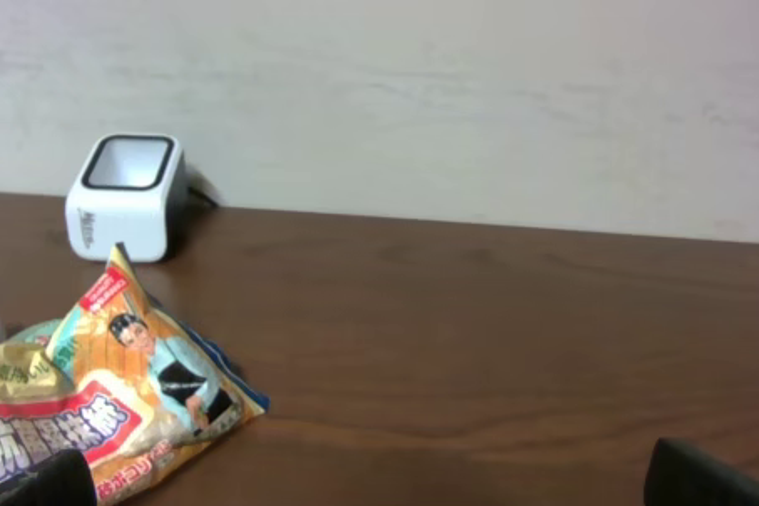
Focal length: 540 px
To centre the snack bag @ <127, 393> by trimming the frame, which side should I trim, right or left? Right
Would the small white box @ <124, 202> be cut away before the middle if you cropped the photo bit by bit from its left side? Yes
Hooking the small white box @ <124, 202> and towing it rightward across the picture would take it which way, away from the centre or toward the centre? Toward the centre
Where, right or left, would the snack bag @ <127, 393> be in a left-right mirrored copy of the picture? Right
